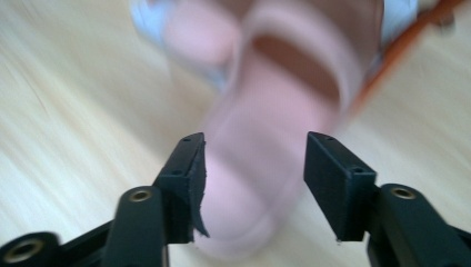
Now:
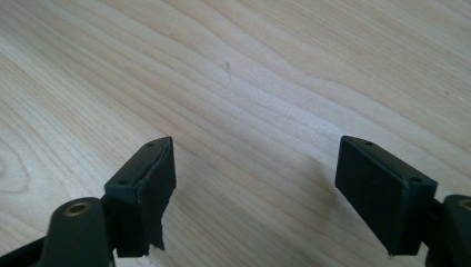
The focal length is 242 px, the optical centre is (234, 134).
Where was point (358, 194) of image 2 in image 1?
on the gripper
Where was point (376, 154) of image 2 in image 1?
on the gripper
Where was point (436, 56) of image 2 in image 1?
out of view
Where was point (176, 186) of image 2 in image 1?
on the gripper
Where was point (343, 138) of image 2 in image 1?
on the gripper
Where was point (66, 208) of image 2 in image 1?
on the gripper
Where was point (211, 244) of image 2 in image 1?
out of view
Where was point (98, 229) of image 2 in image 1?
on the gripper
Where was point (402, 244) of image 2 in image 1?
on the gripper
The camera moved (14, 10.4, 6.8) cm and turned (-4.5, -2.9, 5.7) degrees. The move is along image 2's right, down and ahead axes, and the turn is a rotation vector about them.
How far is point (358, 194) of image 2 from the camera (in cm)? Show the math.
In image 1: it moves with the camera, so can't triangulate
Estimated depth ≈ 8.1 cm
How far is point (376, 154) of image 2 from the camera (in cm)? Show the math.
In image 1: it moves with the camera, so can't triangulate
Estimated depth ≈ 7.6 cm
